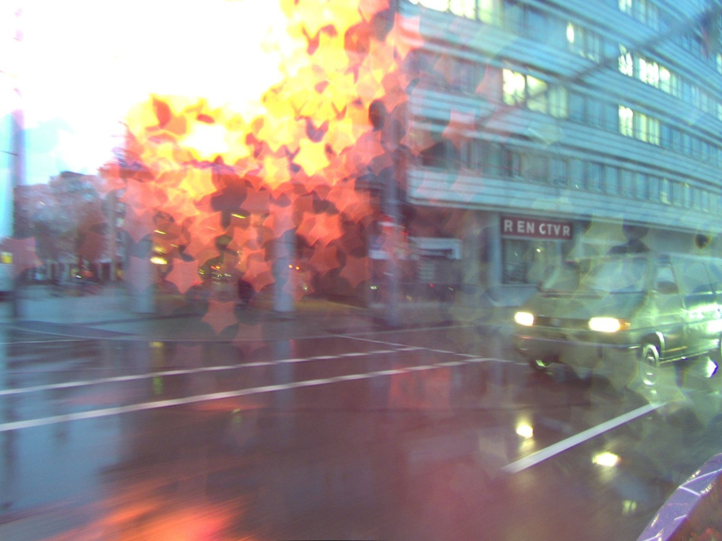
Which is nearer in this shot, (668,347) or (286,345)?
(668,347)

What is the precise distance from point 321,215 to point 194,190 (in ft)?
26.7

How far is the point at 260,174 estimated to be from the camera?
52.7ft

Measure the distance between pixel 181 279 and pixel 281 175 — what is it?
11441 mm

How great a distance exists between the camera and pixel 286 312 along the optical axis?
56.6 feet

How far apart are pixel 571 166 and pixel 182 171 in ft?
59.9

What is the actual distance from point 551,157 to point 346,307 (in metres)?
12.2

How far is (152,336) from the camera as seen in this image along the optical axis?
460 inches

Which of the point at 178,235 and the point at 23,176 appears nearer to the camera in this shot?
the point at 23,176

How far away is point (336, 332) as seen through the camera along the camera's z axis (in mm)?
13034

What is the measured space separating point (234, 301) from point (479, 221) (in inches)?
472

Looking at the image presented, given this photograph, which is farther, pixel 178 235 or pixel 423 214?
pixel 178 235

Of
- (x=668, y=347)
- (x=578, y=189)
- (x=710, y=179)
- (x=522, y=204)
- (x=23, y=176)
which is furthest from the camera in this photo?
(x=710, y=179)

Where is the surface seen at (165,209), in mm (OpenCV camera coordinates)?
(-7783, -2321, 17374)

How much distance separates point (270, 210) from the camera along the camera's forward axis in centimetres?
1770

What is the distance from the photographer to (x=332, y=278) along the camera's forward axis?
2310 cm

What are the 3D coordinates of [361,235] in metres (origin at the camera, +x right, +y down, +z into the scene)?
(0.00, -1.57, 20.51)

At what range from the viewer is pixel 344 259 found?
72.0 ft

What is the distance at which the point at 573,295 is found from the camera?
6.98 m

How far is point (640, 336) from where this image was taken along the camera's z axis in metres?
6.33

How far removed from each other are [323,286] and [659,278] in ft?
58.2

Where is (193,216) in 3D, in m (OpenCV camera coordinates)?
(-7.42, -2.30, 19.38)

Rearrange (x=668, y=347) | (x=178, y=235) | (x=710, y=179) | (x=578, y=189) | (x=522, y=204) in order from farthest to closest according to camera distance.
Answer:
(x=710, y=179) > (x=178, y=235) > (x=578, y=189) > (x=522, y=204) > (x=668, y=347)
